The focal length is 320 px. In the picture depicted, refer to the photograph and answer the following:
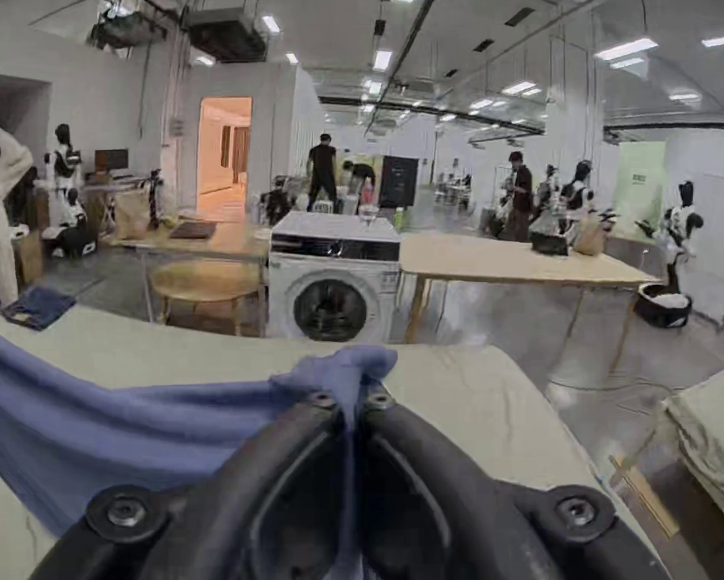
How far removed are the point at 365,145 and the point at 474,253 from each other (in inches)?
252.25

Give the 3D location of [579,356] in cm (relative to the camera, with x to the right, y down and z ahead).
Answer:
(163.2, 55.8, 206.7)

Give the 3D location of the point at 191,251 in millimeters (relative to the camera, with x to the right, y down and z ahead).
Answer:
(-826, -168, 1402)

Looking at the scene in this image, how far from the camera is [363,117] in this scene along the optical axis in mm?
7224

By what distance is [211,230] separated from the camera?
1.662 meters

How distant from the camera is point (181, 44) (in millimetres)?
4221

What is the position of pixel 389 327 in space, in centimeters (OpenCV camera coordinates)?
(13.0, 18.0, 154.0)

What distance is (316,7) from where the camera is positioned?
556.4 centimetres

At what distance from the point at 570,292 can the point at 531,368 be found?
1.984m

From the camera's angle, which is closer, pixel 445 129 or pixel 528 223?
pixel 528 223

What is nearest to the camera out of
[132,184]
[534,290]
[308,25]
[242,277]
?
[242,277]

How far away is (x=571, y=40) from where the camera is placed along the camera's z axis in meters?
4.168

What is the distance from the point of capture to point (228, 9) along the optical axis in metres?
3.322

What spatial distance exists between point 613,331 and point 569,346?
0.728 meters

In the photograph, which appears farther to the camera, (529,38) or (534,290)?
(529,38)

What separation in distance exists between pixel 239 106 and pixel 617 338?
284.07 inches

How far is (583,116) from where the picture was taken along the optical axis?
4.719m

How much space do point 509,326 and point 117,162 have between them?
19.715 feet

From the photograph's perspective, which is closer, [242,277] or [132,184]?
[242,277]

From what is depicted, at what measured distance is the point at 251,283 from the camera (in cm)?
181.3

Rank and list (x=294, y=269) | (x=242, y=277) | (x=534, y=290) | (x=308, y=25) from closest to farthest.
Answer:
(x=294, y=269)
(x=242, y=277)
(x=534, y=290)
(x=308, y=25)

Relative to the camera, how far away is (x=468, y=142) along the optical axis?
6928 mm

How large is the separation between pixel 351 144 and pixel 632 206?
6157 mm
